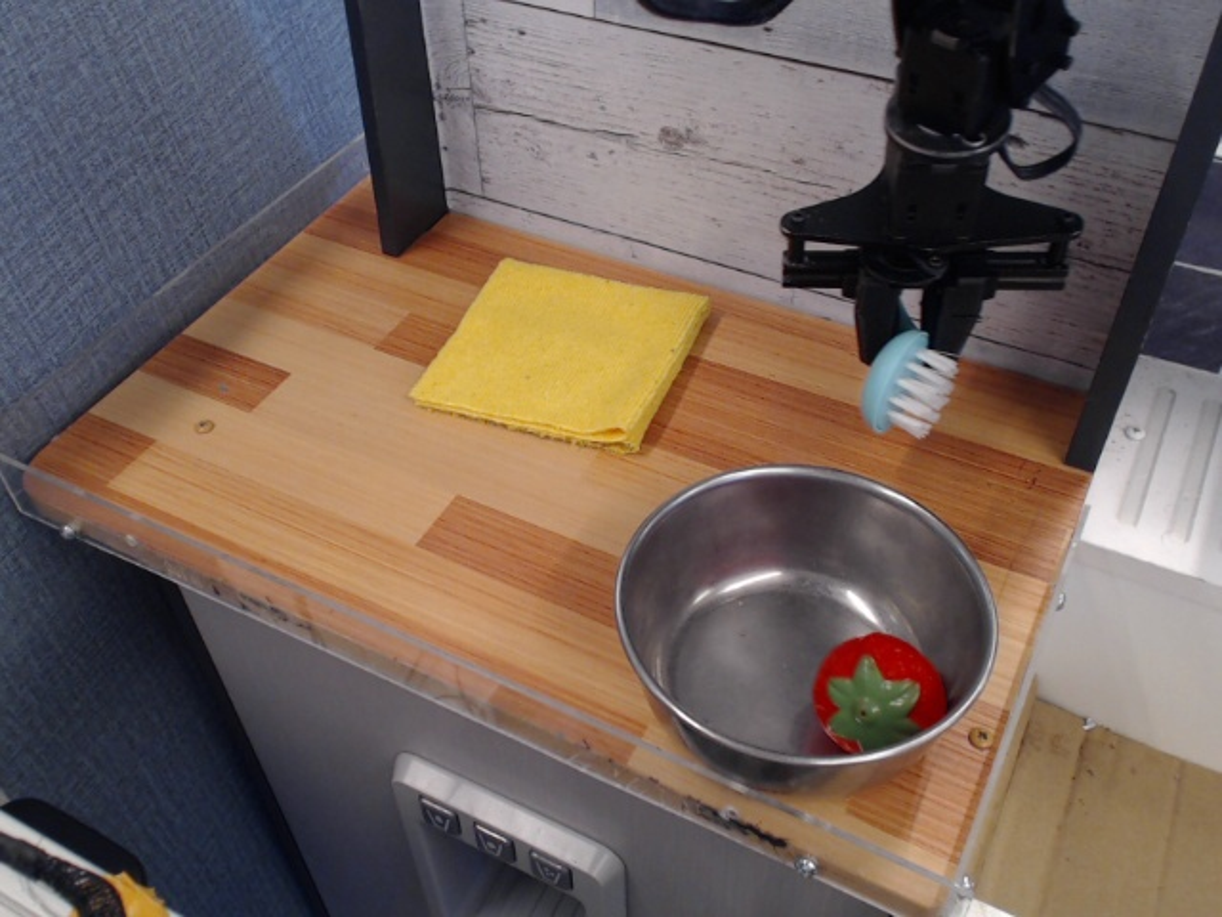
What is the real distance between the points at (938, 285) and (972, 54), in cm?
10.7
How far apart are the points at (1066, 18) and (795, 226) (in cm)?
11.0
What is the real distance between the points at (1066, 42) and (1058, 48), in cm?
0.5
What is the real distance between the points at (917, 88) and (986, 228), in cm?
6.7
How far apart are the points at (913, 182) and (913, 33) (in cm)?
5.1
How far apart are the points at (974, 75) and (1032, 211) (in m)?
0.08
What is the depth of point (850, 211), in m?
0.42
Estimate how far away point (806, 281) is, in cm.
43.7
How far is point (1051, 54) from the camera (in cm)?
35.5
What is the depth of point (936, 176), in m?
0.38
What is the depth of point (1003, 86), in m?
0.36
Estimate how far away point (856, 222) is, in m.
0.42
